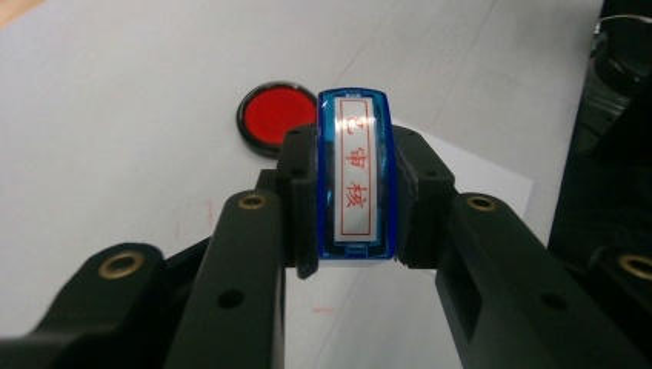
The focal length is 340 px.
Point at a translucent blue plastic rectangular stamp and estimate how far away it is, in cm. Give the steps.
Position in the image: (355, 162)
Endpoints: (356, 88), (356, 259)
Size in pixels = 259 - 88 = 171 px
Real size ≈ 5.4 cm
Depth = focal length × real size / size in pixels = 340 × 5.4 / 171 = 10.7 cm
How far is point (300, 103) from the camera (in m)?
0.27
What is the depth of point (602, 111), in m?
1.10
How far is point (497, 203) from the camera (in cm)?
8.0
